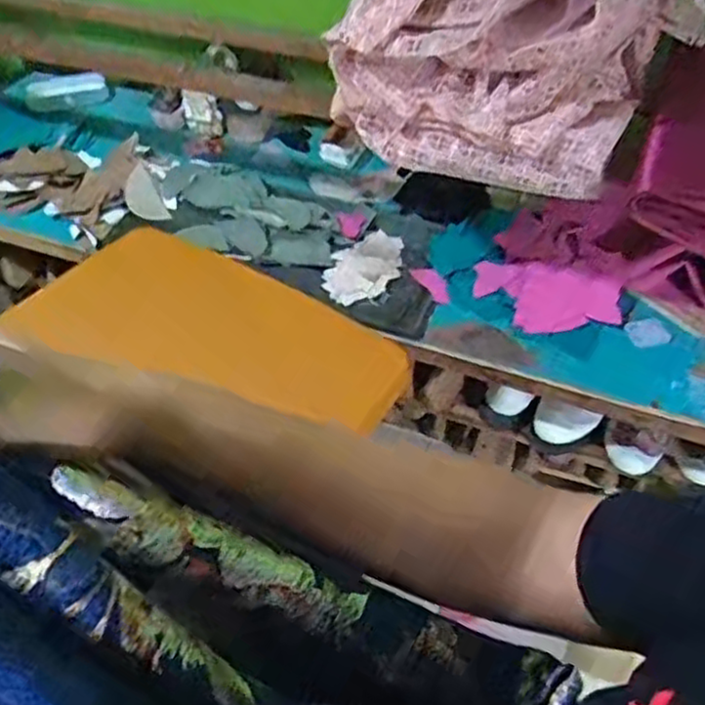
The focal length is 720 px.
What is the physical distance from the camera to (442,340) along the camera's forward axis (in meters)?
1.001

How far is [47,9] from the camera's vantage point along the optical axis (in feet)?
3.852

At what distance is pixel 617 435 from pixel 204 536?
947mm

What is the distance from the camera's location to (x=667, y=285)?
1.004m

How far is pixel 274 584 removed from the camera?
274mm

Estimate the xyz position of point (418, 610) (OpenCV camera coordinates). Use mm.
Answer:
(32, 124, 337)

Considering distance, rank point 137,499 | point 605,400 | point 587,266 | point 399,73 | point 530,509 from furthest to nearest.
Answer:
1. point 587,266
2. point 605,400
3. point 399,73
4. point 530,509
5. point 137,499

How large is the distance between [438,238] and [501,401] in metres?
0.270

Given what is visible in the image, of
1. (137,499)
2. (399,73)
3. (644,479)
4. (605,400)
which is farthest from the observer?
(644,479)

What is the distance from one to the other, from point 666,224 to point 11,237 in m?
0.974

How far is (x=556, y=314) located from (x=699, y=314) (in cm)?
19.7

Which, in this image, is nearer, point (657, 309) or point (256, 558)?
point (256, 558)

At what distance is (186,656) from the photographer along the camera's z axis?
224 millimetres

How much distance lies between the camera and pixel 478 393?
117.8 cm

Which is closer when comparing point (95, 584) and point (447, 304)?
point (95, 584)

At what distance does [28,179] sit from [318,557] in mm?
1051

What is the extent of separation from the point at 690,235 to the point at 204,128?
859 mm

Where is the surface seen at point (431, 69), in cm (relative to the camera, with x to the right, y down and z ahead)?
(8.3, -29.7, 77.4)

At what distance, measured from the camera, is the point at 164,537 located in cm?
24.9

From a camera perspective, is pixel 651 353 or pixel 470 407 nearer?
pixel 651 353

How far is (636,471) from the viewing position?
3.644 feet

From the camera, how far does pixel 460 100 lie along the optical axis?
765 millimetres

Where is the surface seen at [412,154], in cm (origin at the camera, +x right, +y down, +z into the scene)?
(6.7, -22.1, 81.9)
